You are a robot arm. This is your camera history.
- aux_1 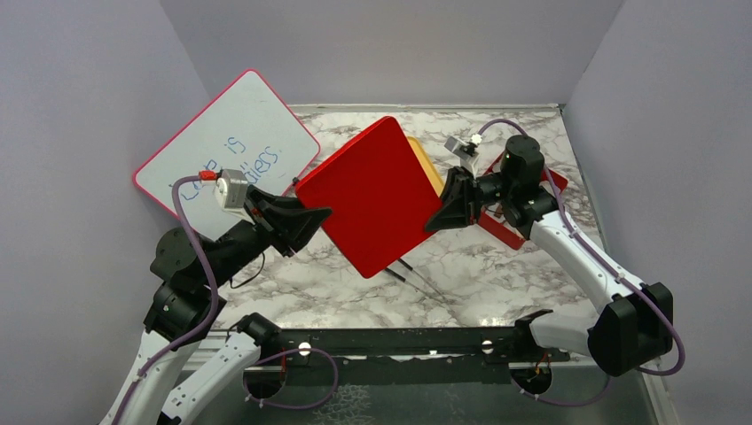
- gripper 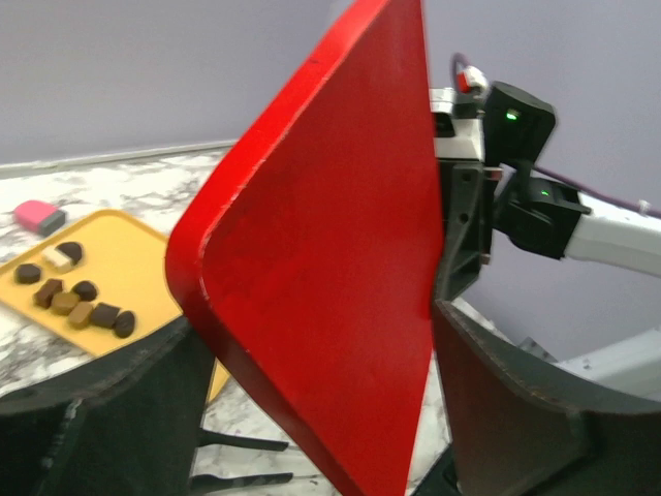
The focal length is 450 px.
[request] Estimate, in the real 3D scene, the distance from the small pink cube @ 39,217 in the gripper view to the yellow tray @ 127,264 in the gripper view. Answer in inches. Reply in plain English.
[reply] Estimated: 5.0 inches.
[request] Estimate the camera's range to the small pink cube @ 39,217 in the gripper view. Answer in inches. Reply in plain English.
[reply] Maybe 23.7 inches.
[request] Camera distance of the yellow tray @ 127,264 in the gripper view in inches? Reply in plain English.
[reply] About 24.9 inches.
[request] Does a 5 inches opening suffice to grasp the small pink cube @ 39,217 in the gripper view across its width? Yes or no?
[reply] yes
